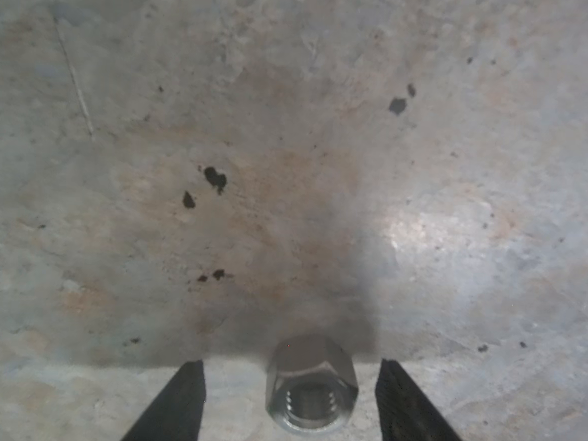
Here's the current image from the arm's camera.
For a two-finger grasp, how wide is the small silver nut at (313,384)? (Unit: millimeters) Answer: around 26 millimeters
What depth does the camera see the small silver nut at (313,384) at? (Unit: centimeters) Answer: around 9.7 centimeters
